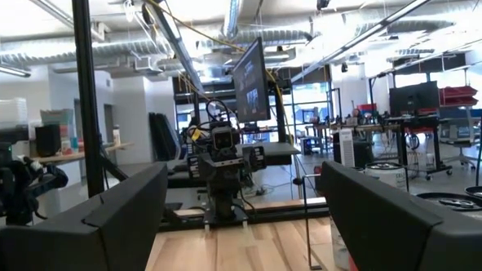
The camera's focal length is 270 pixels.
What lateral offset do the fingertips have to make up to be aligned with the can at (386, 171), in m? 0.25 right
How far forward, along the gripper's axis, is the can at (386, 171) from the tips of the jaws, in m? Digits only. 0.27
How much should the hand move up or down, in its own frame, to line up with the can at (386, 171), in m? 0.16 down
